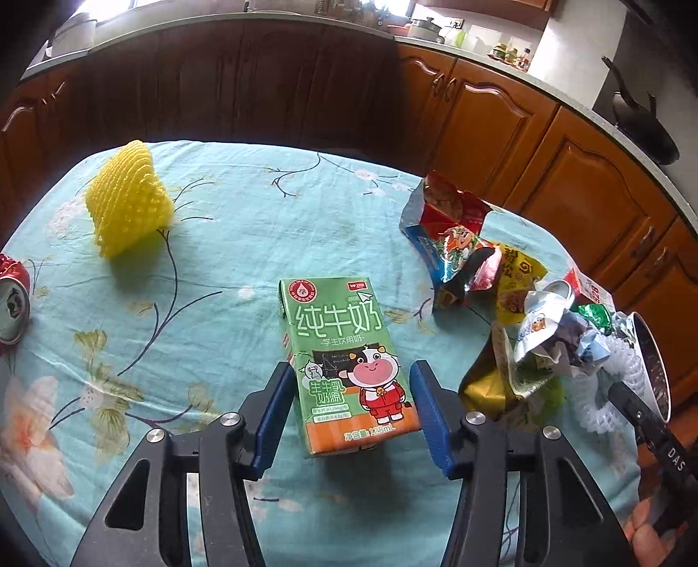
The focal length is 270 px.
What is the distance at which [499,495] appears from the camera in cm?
4.5

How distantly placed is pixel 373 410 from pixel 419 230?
0.519ft

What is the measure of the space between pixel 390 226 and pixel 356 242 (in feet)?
0.161

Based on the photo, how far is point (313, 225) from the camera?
0.242 metres

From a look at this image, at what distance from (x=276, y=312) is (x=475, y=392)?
0.135 meters

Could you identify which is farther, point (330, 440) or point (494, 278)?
point (494, 278)

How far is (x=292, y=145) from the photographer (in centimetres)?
113.3

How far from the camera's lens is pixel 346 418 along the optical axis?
0.358 ft

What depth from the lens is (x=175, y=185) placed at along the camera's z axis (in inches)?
9.52

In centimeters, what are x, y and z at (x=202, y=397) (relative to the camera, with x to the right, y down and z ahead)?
(-8.9, 6.1, 13.4)

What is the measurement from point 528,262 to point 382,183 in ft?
0.659

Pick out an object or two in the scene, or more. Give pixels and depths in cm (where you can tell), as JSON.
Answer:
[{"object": "green milk carton", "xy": [349, 362], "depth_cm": 12.5}, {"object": "crushed red can", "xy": [11, 305]}, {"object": "teal tablecloth", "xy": [217, 244], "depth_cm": 20.6}, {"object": "yellow foam net", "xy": [129, 204]}]

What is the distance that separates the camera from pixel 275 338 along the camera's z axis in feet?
0.555

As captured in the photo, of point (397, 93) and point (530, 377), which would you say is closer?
point (530, 377)

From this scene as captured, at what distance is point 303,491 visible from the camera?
0.116 metres

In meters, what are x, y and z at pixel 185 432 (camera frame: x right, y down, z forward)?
(-0.095, 0.078, 0.118)

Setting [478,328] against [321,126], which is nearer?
[478,328]

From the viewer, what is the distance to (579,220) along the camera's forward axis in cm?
53.4
